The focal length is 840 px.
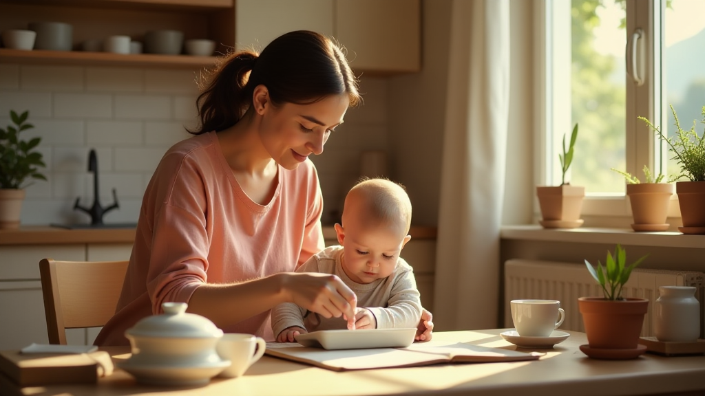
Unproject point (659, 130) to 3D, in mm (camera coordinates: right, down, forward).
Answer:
(965, -211, 2648)

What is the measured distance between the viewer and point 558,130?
11.1 ft

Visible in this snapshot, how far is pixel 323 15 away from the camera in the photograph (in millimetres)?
3756

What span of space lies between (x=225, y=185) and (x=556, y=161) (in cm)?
184

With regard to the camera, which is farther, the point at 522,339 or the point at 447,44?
the point at 447,44

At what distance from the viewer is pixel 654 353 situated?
155cm

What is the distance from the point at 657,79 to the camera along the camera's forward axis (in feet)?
9.20

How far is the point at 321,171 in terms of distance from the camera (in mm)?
4129

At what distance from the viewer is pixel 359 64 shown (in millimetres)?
3805

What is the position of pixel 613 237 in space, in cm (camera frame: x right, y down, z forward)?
(82, 12, 264)

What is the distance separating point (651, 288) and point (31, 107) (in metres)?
2.68

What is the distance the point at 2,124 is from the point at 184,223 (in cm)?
227

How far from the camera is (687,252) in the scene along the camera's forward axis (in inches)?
95.2

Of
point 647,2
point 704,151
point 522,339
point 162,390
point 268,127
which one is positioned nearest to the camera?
point 162,390

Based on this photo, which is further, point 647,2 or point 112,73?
point 112,73

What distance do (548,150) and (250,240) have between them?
5.80 ft

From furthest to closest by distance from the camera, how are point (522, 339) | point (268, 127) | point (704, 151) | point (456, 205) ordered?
point (456, 205)
point (704, 151)
point (268, 127)
point (522, 339)

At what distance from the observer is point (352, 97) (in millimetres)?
1974

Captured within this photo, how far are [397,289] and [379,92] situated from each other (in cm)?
256

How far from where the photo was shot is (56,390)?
3.95 feet

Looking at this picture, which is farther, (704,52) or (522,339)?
(704,52)

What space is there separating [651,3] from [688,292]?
150 cm

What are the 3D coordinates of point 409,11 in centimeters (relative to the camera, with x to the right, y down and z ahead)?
(27, -87, 390)
